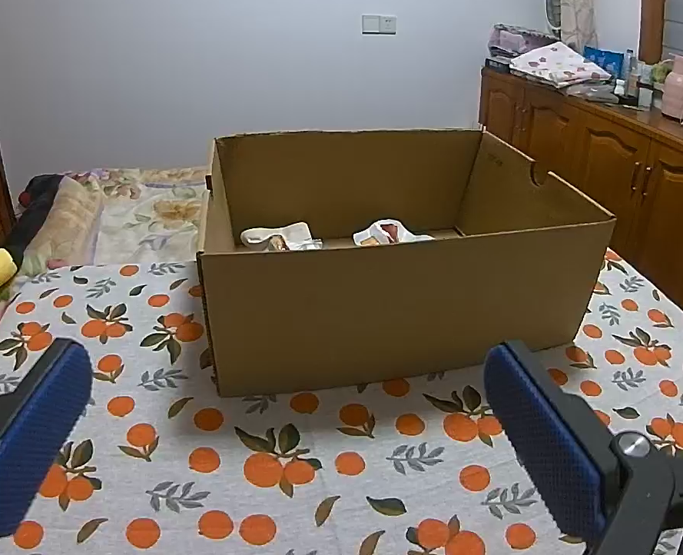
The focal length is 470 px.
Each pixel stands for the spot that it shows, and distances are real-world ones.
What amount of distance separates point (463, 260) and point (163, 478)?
23.6cm

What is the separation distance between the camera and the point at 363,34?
78.67 inches

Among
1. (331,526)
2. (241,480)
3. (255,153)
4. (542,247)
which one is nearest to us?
(331,526)

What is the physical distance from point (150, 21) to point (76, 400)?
212.0cm

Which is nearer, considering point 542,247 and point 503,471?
point 503,471

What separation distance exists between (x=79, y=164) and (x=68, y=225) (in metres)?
1.335

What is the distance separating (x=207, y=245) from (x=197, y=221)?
0.935m

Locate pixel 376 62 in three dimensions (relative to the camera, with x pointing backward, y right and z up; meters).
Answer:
(-2.092, 0.187, 1.016)

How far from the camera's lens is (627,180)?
1440 mm

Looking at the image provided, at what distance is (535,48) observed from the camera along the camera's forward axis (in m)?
1.862

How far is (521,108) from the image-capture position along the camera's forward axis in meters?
1.985

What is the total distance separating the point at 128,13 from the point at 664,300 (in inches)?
83.71

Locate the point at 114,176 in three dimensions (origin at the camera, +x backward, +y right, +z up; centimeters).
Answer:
(-128.1, -68.3, 29.2)

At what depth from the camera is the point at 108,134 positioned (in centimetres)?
194.2

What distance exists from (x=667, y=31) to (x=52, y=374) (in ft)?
7.460

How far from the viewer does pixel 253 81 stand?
6.554ft

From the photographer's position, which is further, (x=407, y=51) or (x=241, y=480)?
(x=407, y=51)

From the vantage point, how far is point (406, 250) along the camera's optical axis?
11.18 inches

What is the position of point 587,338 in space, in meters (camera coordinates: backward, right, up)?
(-0.394, 0.227, -0.063)

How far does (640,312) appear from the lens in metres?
0.421

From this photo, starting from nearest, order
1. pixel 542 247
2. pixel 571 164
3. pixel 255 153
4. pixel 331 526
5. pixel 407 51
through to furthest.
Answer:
pixel 331 526 → pixel 542 247 → pixel 255 153 → pixel 571 164 → pixel 407 51

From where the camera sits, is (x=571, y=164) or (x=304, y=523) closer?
(x=304, y=523)

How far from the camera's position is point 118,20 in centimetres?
167.0
